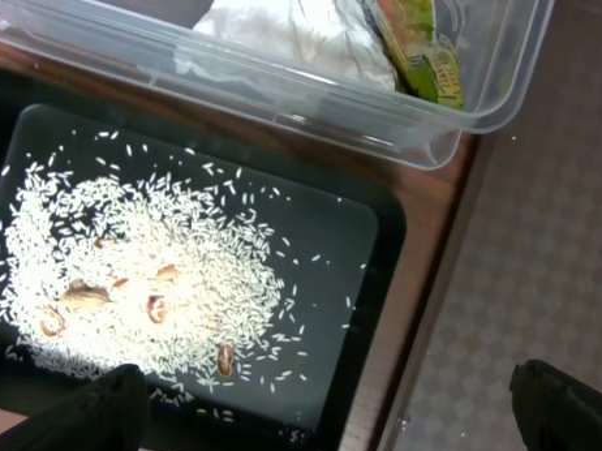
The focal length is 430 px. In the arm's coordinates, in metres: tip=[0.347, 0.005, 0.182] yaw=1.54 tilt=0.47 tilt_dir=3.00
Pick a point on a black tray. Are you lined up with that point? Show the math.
Black tray: pixel (13, 116)
Where the gripper would land: (308, 289)
Error right in the image ≈ -0.194 m
Error up in the image ≈ 0.110 m
Image right, in the arm's axes = (cos(yaw), sin(yaw)) = (cos(1.54), sin(1.54)) = (0.031, 1.000)
Image up, in the arm's axes = (-sin(yaw), cos(yaw)) = (-1.000, 0.031)
Move = error right × image right + error up × image up = -0.194 × (0.031, 1.000) + 0.110 × (-1.000, 0.031) = (-0.116, -0.191) m
New position = tip + move = (0.347, 0.005) + (-0.116, -0.191) = (0.231, -0.186) m
Length of the move = √((-0.116)² + (-0.191)²) = 0.223 m
Lined up (within 0.02 m)? 0.223 ≥ 0.02, so no
